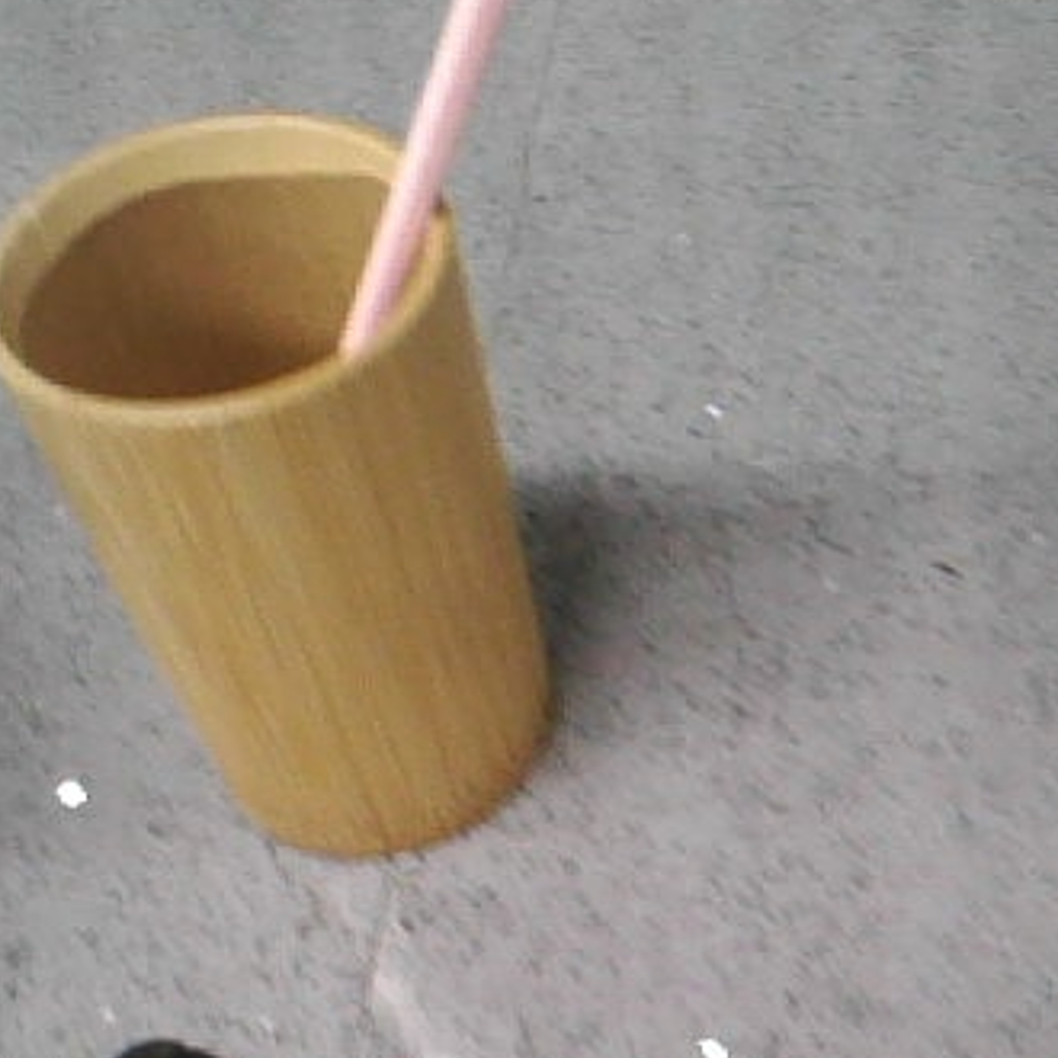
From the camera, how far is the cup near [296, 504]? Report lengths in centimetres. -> 26.1
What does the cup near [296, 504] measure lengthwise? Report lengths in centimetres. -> 15.0
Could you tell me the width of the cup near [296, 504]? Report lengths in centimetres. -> 7.6
